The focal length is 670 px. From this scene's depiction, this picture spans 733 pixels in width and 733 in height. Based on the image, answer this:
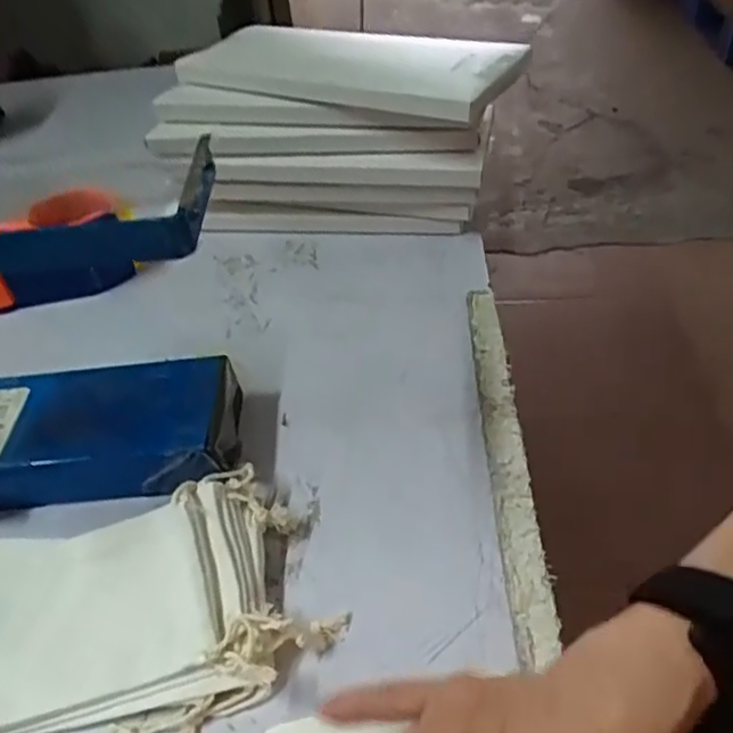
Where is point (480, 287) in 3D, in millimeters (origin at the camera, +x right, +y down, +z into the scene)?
(91, -63, 534)

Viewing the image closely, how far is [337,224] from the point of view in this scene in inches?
23.94

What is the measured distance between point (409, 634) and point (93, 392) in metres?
0.252

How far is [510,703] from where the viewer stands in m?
0.282

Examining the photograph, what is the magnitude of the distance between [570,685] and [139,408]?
28.8 cm

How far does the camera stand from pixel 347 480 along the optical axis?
0.415 m

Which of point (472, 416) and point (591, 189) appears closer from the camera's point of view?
point (472, 416)

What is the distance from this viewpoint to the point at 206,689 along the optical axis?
0.324m

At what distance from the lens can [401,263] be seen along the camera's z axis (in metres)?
0.562

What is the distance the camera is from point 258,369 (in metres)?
0.492

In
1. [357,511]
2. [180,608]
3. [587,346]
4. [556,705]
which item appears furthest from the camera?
[587,346]

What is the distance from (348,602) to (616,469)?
1.866 metres

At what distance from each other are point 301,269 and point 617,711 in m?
0.418

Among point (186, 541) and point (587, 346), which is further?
point (587, 346)

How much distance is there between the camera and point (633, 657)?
0.908 ft

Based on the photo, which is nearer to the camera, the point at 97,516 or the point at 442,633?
the point at 442,633

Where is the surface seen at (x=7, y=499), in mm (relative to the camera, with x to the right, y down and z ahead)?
(-226, 84, 422)

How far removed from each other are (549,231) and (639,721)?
5.853 ft

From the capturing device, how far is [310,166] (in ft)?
1.844

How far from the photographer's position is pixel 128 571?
0.358 meters

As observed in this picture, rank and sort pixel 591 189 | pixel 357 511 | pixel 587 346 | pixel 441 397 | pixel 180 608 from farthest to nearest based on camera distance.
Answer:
pixel 591 189 > pixel 587 346 > pixel 441 397 > pixel 357 511 > pixel 180 608

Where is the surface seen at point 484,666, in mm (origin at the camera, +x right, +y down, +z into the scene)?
(58, 147, 328)

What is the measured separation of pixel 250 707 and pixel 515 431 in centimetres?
22.0
